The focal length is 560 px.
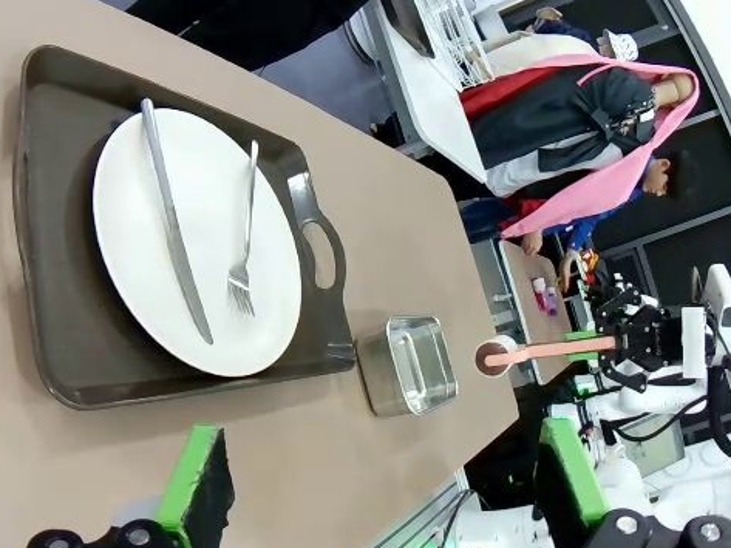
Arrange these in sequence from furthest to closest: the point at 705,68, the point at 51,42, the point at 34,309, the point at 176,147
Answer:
the point at 705,68 > the point at 176,147 > the point at 51,42 > the point at 34,309

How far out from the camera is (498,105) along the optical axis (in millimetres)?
2012

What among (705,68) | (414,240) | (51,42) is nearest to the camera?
(51,42)

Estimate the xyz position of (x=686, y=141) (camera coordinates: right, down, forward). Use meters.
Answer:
(2.605, -1.088, 3.961)

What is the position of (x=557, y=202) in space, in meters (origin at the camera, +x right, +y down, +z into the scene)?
(0.723, -0.270, 2.027)

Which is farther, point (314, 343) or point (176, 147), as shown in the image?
point (314, 343)

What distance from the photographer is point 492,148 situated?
2029 millimetres

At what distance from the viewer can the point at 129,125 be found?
439mm

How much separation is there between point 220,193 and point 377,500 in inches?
15.30

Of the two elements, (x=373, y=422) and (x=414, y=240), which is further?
(x=414, y=240)

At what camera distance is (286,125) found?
728 mm

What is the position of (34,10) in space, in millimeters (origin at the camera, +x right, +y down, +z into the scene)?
(-293, -234, 398)

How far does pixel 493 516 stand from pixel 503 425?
0.20m

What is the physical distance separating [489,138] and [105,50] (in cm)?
172.0

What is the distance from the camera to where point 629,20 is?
14.046ft

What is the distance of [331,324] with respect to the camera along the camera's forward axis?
64.6 centimetres

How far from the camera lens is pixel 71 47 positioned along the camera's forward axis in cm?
43.1

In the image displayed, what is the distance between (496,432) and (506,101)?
54.67 inches

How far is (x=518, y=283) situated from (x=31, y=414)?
6.678 ft

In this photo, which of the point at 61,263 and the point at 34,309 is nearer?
the point at 34,309

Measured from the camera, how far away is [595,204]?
201.1 centimetres

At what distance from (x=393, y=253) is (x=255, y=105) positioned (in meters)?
0.34

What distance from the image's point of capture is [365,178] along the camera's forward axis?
898 mm
